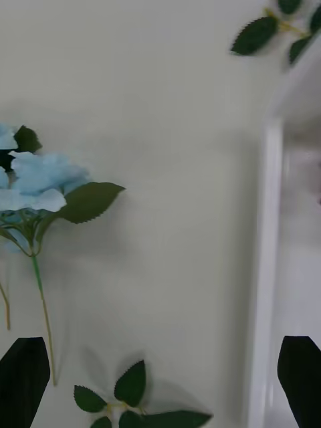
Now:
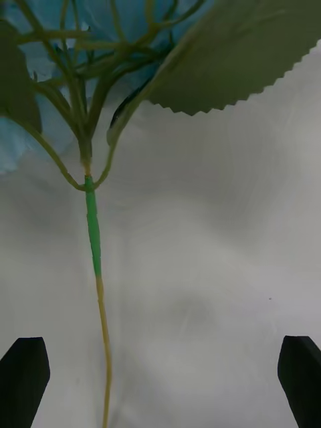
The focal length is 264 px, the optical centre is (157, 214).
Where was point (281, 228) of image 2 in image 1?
[129, 235]
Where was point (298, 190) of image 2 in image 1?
[131, 217]
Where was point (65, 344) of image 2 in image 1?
[59, 312]
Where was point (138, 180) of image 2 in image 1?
[74, 229]
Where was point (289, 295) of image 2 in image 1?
[141, 266]
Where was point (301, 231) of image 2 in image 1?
[137, 235]
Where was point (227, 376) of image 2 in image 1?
[127, 315]
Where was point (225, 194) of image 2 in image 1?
[105, 226]
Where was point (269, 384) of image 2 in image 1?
[146, 315]
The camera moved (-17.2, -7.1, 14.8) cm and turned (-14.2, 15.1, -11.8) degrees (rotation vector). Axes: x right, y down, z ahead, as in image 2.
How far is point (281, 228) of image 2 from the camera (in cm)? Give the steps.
Match in image 1: (129, 235)
Lens distortion: small
Corrected for the turn = (129, 235) rotated by (14.2, -15.1, 11.8) degrees = (57, 154)
Shift in x = 57 − 281 = -224 px
Pixels from centre = 57 − 157 = -100 px
Depth = (focal length × move right − pixels from centre × move ahead) ÷ shift = (264 × (-17.2) − (-100) × 14.8) ÷ (-224) = (-4540.8 − (-1480)) ÷ (-224) = -3060.8 ÷ (-224) = 13.7 cm
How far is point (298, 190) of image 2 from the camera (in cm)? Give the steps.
Match in image 1: (131, 217)
Lens distortion: small
Corrected for the turn = (131, 217) rotated by (14.2, -15.1, 11.8) degrees = (62, 135)
Shift in x = 62 − 298 = -236 px
Pixels from centre = 62 − 157 = -95 px
Depth = (focal length × move right − pixels from centre × move ahead) ÷ shift = (264 × (-17.2) − (-95) × 14.8) ÷ (-236) = (-4540.8 − (-1406)) ÷ (-236) = -3134.8 ÷ (-236) = 13.3 cm
